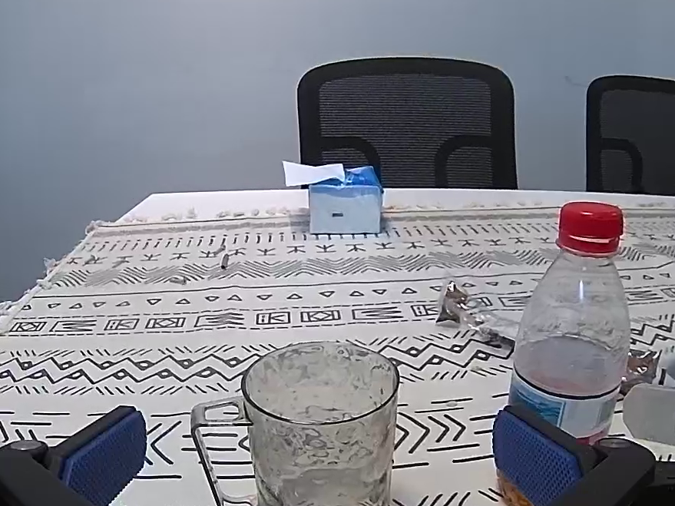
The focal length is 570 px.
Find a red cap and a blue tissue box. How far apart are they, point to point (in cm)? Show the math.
Red cap: at (588, 226), depth ≈ 24.6 cm
Blue tissue box: at (345, 205), depth ≈ 77.3 cm
Difference across the image ≈ 12.0 cm
Depth difference = 77.3 − 24.6 = 52.7 cm
Straight-line distance = √(difference across the image² + depth difference²) = √(12.0² + 52.7²) = 54.0 cm
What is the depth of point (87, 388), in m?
0.432
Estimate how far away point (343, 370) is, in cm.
29.0
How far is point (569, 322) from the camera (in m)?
0.255
